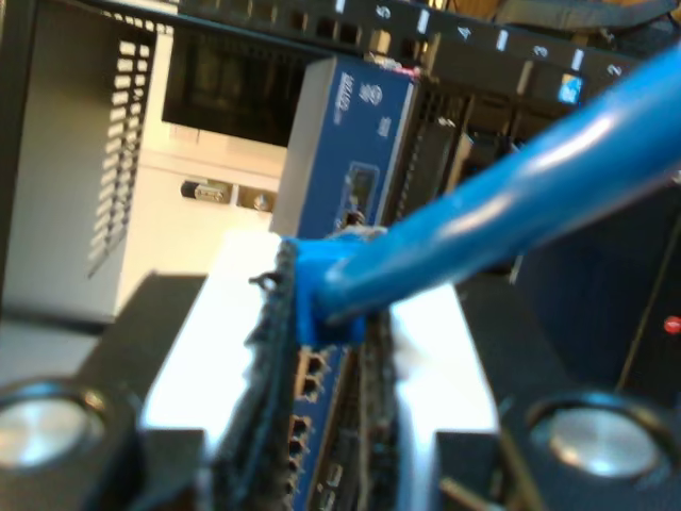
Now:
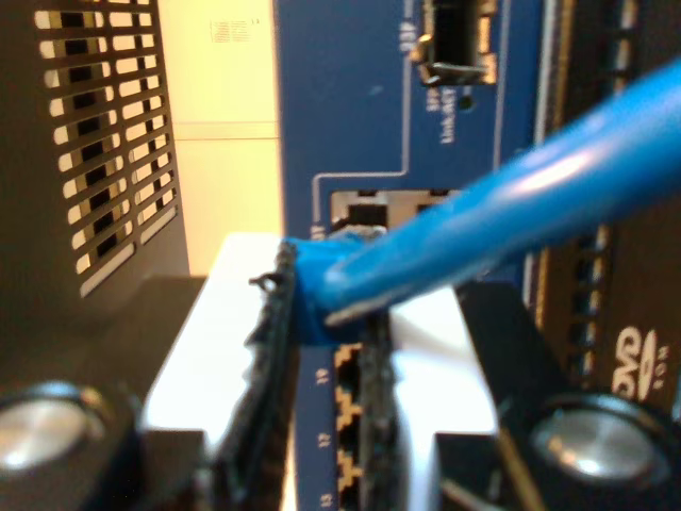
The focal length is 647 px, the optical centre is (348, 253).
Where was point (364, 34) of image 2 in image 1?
[326, 221]
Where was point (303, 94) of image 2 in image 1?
[305, 233]
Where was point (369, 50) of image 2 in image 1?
[327, 225]
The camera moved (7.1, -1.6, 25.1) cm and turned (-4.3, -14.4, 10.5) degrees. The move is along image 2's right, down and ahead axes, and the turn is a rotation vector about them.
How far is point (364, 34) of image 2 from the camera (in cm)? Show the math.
Match in image 1: (326, 221)
Lens distortion: small
Corrected for the turn = (326, 221) rotated by (4.3, 14.4, -10.5) degrees = (480, 160)
Disparity in y = 160 - 34 = 126 px
Pixels from centre = 160 - 253 = -93 px
Depth = (focal length * move down - pixels from centre * move ahead) / disparity = (647 * (-1.6) - (-93) * 25.1) / 126 = (-1035.2 - (-2334.3)) / 126 = 1299.1 / 126 = 10.3 cm
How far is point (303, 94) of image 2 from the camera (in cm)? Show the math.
Match in image 1: (305, 233)
Lens distortion: small
Corrected for the turn = (305, 233) rotated by (4.3, 14.4, -10.5) degrees = (461, 177)
Disparity in x = 461 - 303 = 158 px
Pixels from centre = 461 - 348 = 113 px
Depth = (focal length * move right - pixels from centre * move ahead) / disparity = (647 * 7.1 - 113 * 25.1) / 158 = (4593.7 - 2836.3) / 158 = 1757.4 / 158 = 11.1 cm
